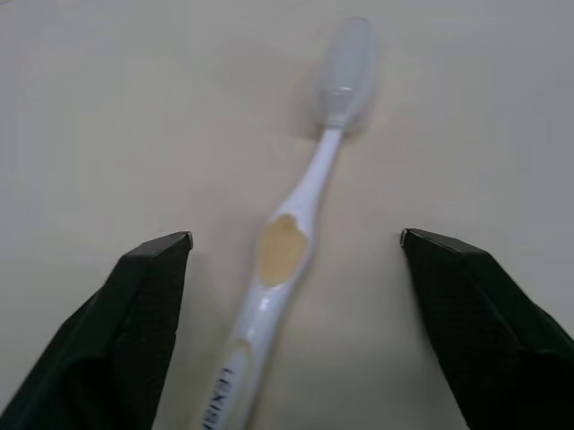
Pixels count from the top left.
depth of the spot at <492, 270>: 0.068 meters.
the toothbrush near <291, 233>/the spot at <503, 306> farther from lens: The toothbrush near <291, 233>.
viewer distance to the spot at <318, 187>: 0.106 meters.
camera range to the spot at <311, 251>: 0.097 meters.
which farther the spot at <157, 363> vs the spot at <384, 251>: The spot at <384, 251>.
